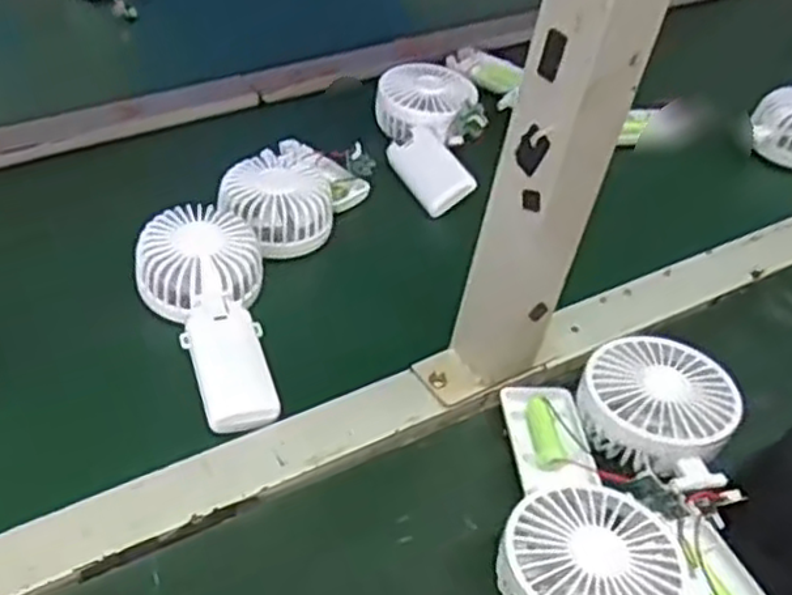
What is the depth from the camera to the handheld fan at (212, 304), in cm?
55.3
